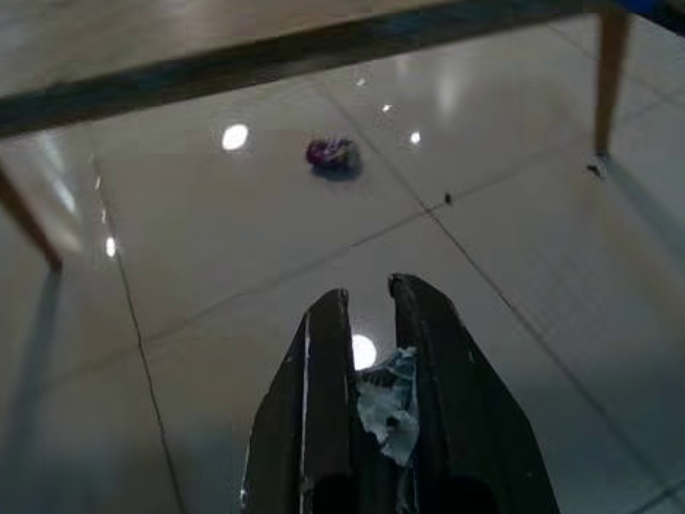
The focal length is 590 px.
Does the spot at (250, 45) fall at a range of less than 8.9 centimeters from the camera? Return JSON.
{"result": false}
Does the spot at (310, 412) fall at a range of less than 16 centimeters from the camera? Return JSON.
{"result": true}
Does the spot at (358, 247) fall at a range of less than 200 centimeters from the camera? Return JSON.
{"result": true}
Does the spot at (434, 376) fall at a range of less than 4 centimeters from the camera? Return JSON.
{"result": false}
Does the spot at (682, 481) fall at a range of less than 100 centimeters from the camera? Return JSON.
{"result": true}
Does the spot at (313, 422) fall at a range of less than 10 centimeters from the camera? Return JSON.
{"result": true}
